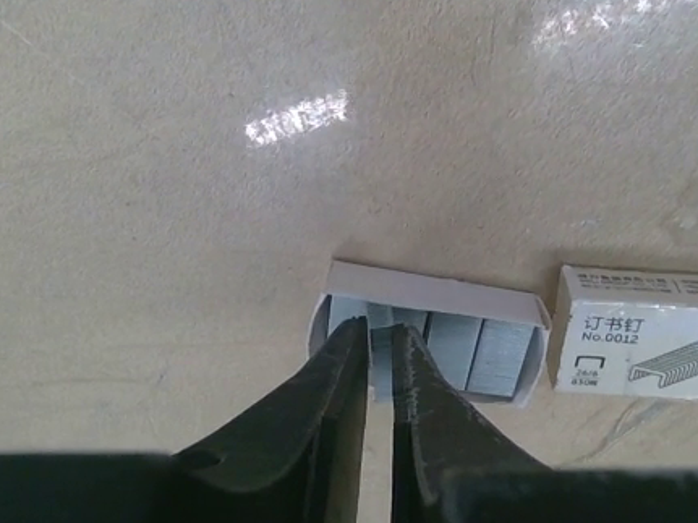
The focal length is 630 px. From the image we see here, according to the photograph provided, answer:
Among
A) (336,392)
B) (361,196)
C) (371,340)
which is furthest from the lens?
(361,196)

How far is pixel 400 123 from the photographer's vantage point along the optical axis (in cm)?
13.9

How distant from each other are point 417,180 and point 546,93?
3.5 cm

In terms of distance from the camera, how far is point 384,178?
5.81 inches

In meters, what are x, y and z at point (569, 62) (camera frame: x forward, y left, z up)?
(0.124, -0.045, 0.041)

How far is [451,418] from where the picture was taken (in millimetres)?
87

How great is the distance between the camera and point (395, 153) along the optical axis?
0.470 ft

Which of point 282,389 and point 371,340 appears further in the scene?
point 371,340

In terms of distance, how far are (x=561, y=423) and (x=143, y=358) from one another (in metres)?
0.127

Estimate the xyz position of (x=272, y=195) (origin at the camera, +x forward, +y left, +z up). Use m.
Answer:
(0.155, 0.018, 0.016)

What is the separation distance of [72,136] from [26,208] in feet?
0.090

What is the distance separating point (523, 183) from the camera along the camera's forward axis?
0.142 meters

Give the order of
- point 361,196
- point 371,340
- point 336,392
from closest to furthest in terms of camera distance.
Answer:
1. point 336,392
2. point 371,340
3. point 361,196

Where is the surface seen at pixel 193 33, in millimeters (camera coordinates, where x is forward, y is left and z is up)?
(134, 33, 48)

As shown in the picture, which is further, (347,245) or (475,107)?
(347,245)

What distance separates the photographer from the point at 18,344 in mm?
201

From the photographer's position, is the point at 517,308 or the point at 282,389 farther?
the point at 517,308

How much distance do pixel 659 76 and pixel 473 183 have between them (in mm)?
46

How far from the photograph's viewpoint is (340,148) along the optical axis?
5.70 inches

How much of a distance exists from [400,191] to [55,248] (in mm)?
95

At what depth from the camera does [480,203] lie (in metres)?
0.147

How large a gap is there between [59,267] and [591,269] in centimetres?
14.1

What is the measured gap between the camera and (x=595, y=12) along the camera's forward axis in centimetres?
11.8
